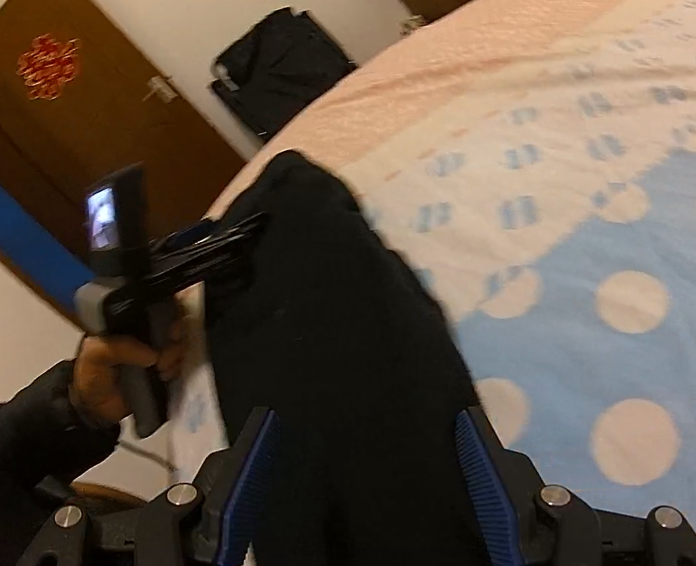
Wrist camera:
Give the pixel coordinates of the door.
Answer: <96, 121>
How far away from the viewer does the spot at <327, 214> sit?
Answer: 0.273 metres
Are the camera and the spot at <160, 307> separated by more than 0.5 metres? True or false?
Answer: False
